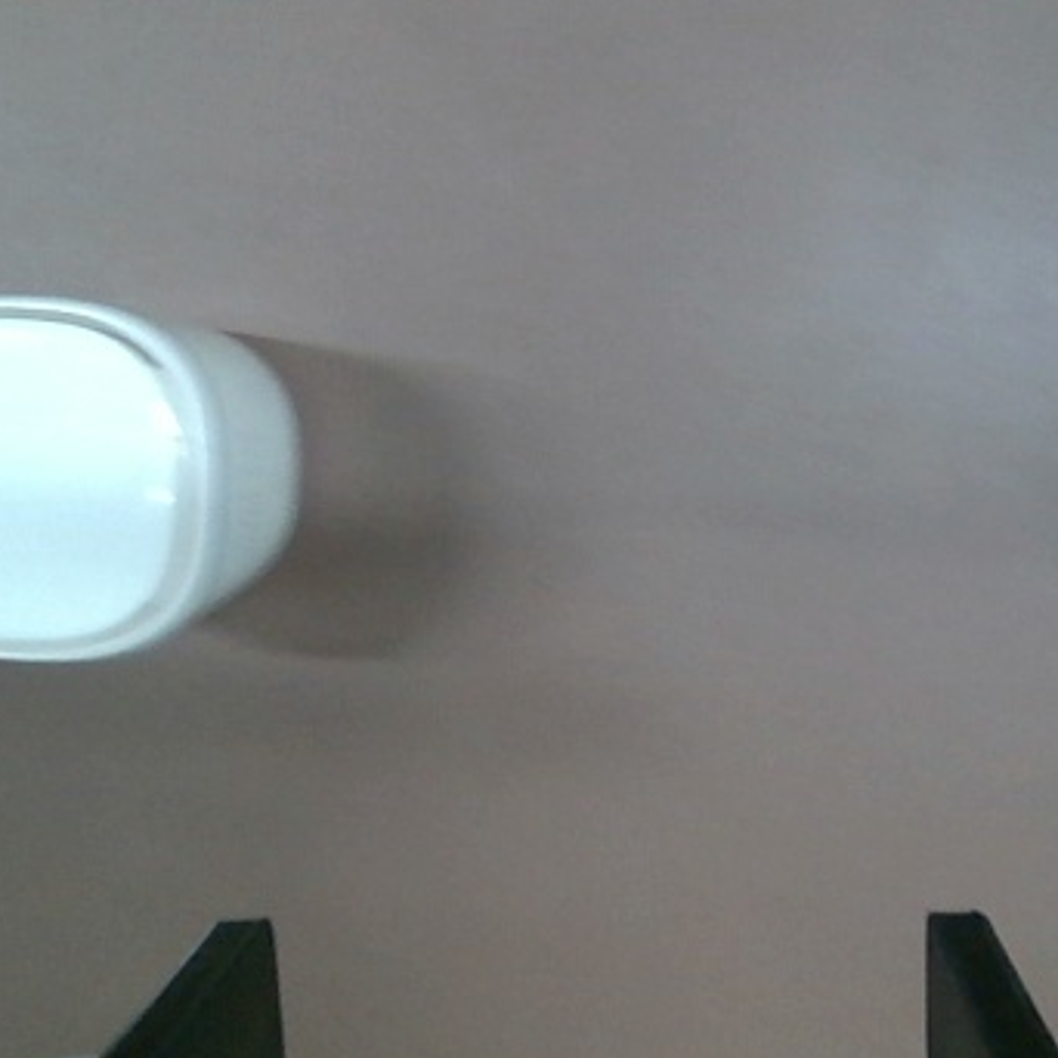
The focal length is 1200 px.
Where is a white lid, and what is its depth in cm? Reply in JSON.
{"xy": [17, 487], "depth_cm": 41.9}
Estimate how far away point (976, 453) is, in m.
0.560
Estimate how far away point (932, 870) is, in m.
0.581
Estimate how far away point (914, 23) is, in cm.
53.8
